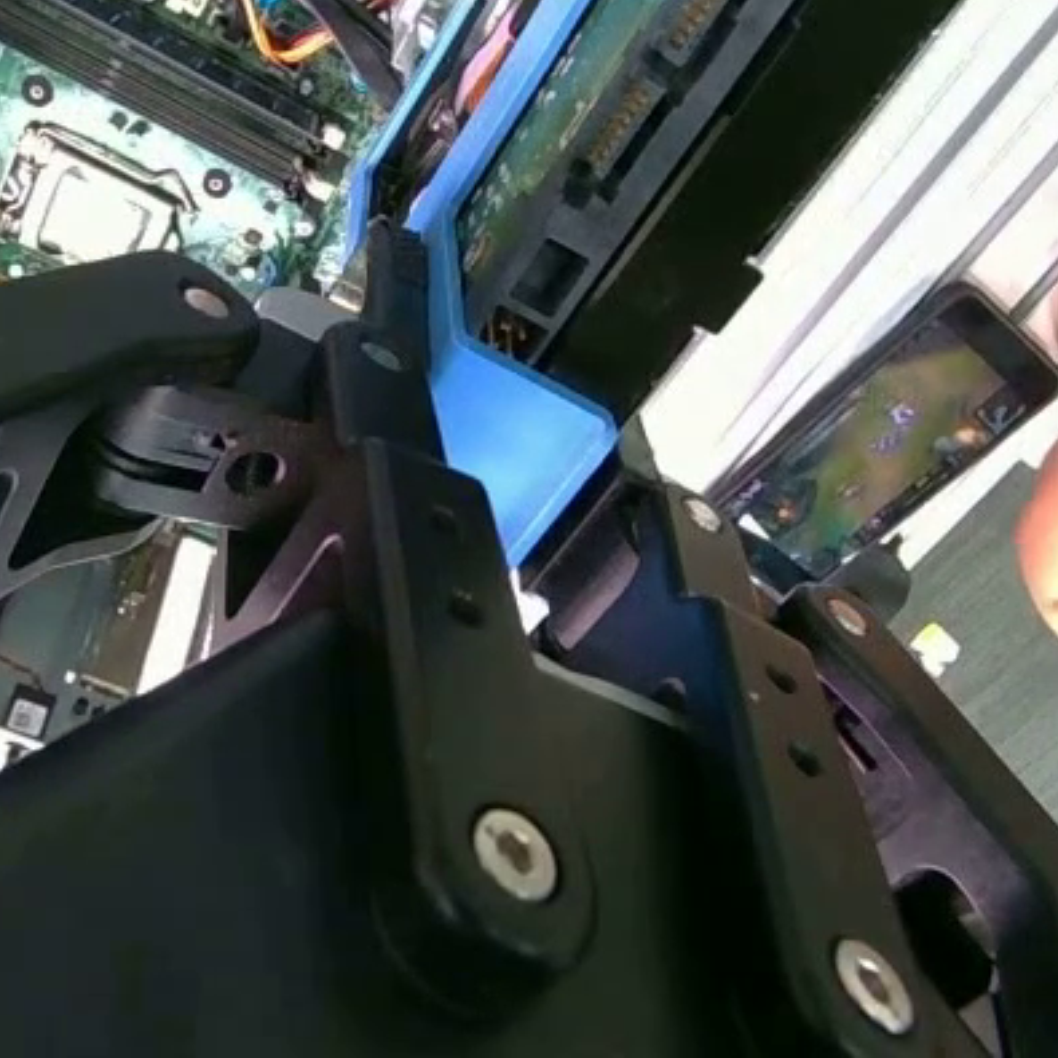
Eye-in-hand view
Q: what is distance of the phone to the camera
I need it in mm. Answer in JSON.
A: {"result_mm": 473}
Q: The phone — how long is it, in mm? Answer in JSON.
A: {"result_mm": 145}
